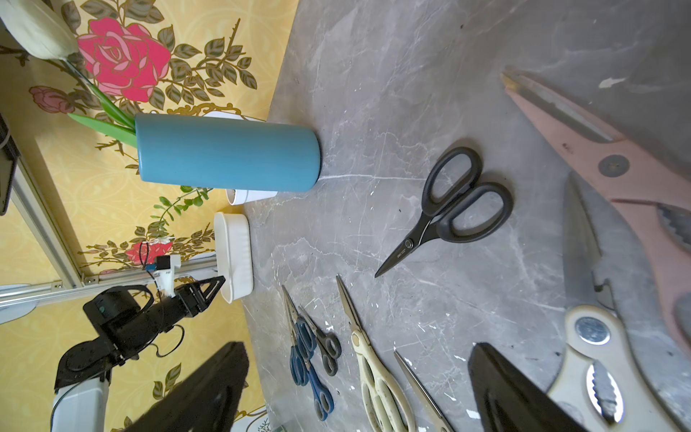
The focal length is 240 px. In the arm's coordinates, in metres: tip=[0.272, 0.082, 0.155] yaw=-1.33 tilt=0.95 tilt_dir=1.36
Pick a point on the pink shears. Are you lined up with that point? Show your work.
Pink shears: pixel (616, 160)
Where the gripper would land if lowered vertically: (505, 274)
Gap right in the picture ≈ 0.053 m
Gap up in the picture ≈ 0.077 m
Picture right, in the arm's axes = (cos(yaw), sin(yaw)) = (cos(-1.33), sin(-1.33)) = (0.238, -0.971)
Picture up, in the arm's axes = (-sin(yaw), cos(yaw)) = (0.971, 0.238)
Move = gap right * picture right + gap up * picture up = 0.053 * (0.238, -0.971) + 0.077 * (0.971, 0.238) = (0.087, -0.033) m
Goal = tip + move = (0.272, 0.082) + (0.087, -0.033) = (0.359, 0.049) m
Distance to move = sqrt(0.087^2 + (-0.033)^2) = 0.093 m
Lined up (within 0.02 m)? 0.093 >= 0.02, so no
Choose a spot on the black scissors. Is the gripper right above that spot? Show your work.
Black scissors: pixel (448, 205)
Where the gripper would land if lowered vertically: (505, 274)
Gap right in the picture ≈ -0.046 m
Gap up in the picture ≈ 0.047 m
Picture right, in the arm's axes = (cos(yaw), sin(yaw)) = (cos(-1.33), sin(-1.33)) = (0.238, -0.971)
Picture up, in the arm's axes = (-sin(yaw), cos(yaw)) = (0.971, 0.238)
Move = gap right * picture right + gap up * picture up = -0.046 * (0.238, -0.971) + 0.047 * (0.971, 0.238) = (0.035, 0.056) m
Goal = tip + move = (0.272, 0.082) + (0.035, 0.056) = (0.307, 0.138) m
Distance to move = sqrt(0.035^2 + 0.056^2) = 0.066 m
Lined up (within 0.02 m)? 0.066 >= 0.02, so no
